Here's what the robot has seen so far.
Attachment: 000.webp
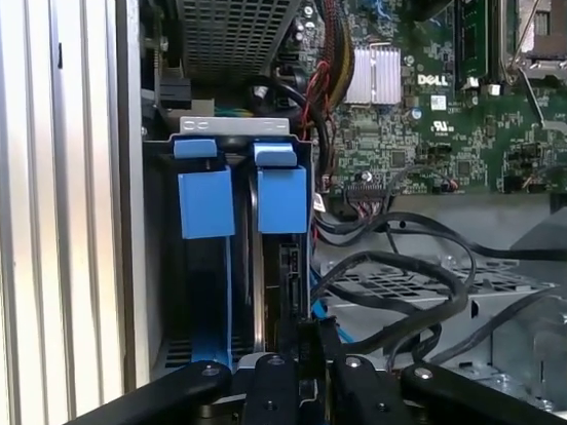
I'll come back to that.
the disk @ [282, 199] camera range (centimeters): 16.7
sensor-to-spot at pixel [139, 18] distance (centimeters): 14.3
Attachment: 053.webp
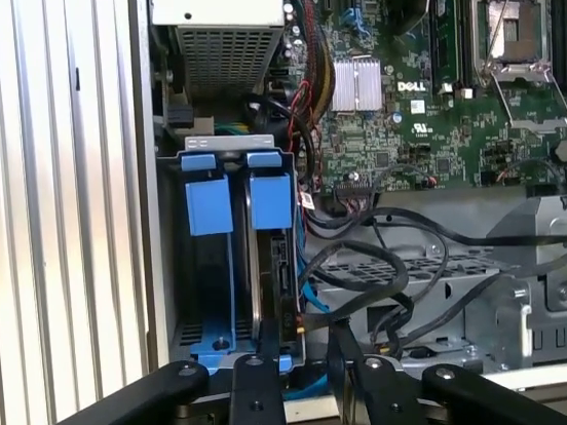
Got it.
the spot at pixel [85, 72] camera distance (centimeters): 32.8
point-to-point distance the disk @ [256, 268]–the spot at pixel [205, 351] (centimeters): 5.8
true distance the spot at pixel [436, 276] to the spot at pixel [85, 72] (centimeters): 31.6
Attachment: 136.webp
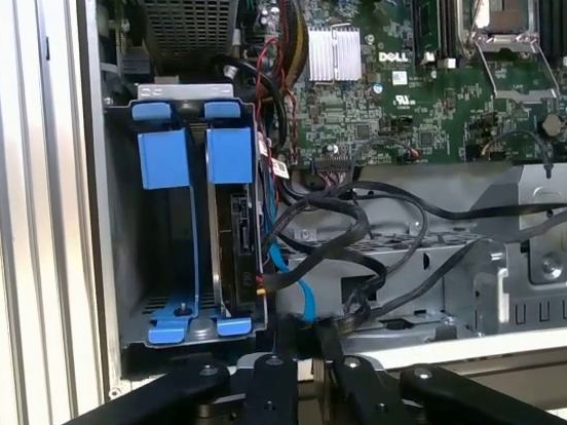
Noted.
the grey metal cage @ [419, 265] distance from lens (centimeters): 27.6
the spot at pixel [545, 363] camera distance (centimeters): 21.5
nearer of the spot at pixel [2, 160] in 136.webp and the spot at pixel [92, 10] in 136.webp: spot at pixel [92, 10] in 136.webp
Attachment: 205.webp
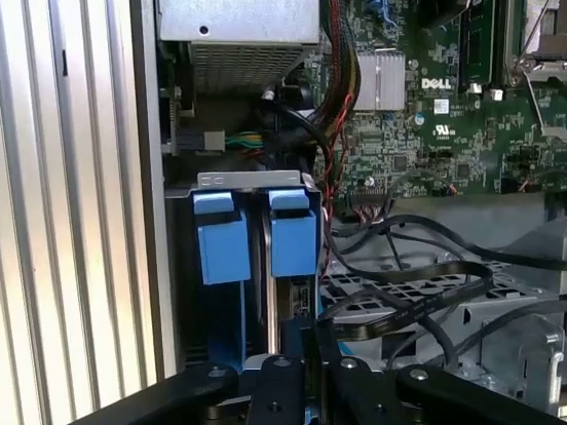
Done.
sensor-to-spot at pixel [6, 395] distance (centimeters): 29.9
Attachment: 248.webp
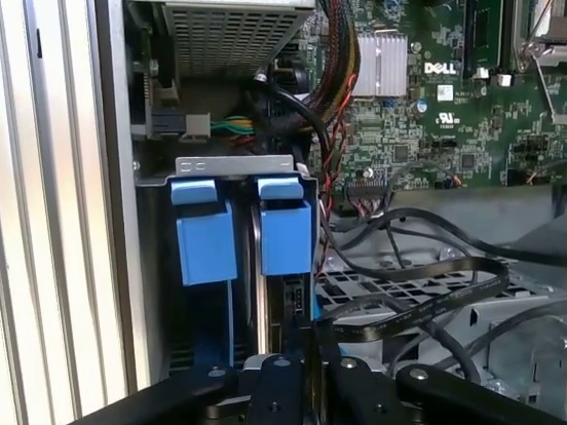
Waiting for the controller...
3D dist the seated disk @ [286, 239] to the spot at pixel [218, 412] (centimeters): 7.3
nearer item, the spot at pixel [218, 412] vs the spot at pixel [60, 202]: spot at pixel [218, 412]
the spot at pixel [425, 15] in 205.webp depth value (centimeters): 29.2
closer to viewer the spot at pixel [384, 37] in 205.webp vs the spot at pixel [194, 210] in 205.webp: spot at pixel [194, 210] in 205.webp
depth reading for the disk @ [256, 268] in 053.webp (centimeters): 21.0
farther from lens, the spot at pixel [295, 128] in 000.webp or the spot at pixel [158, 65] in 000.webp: spot at pixel [295, 128] in 000.webp
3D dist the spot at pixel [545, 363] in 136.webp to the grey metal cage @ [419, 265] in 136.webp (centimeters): 8.8
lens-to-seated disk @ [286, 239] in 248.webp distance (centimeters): 15.9
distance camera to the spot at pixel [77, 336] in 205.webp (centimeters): 30.7
